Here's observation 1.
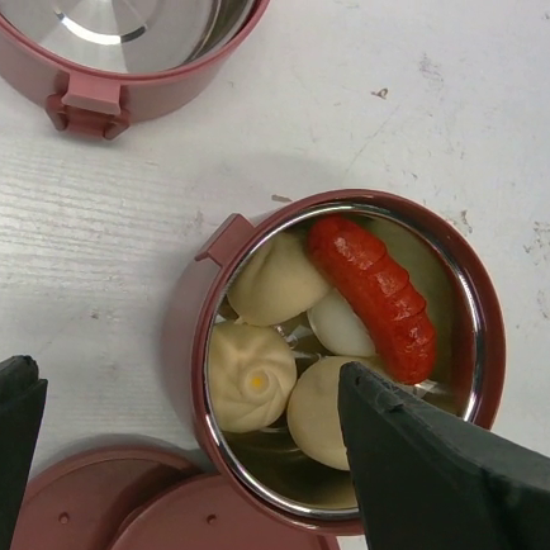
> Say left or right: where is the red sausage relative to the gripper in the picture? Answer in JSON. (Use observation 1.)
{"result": "right"}
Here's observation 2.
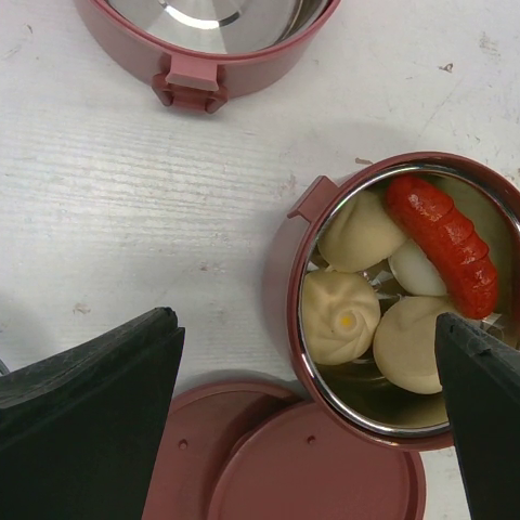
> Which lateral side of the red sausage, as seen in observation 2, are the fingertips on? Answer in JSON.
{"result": "left"}
